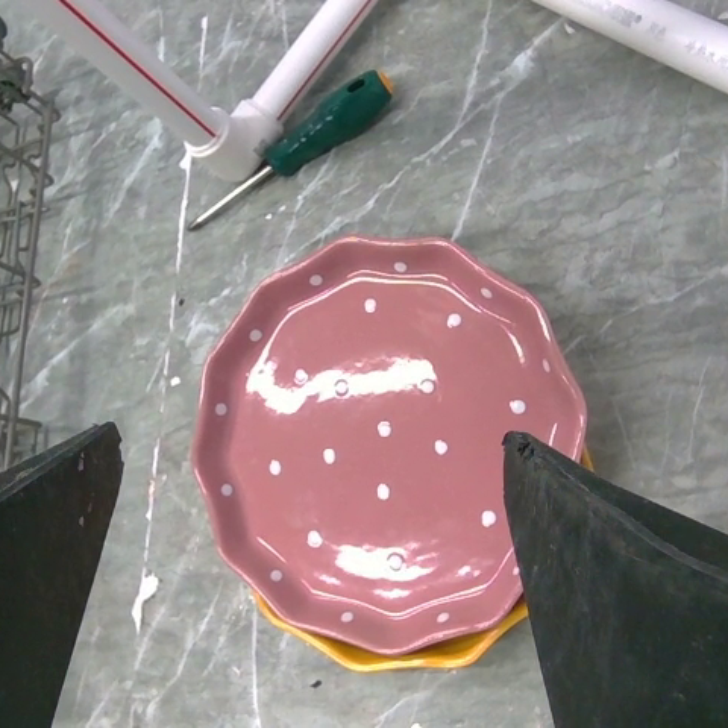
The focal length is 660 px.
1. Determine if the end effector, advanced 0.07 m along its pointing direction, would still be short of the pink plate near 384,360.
Yes
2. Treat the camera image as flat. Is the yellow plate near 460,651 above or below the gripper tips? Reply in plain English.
In the camera image, the yellow plate near 460,651 is below the gripper tips.
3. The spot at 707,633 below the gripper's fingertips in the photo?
Yes.
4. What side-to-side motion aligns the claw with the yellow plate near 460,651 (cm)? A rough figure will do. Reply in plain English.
The horizontal offset in the image from the tool tip to the yellow plate near 460,651 is 6 cm right.
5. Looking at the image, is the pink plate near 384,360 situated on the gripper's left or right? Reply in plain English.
To center on the pink plate near 384,360, the arm must translate right.
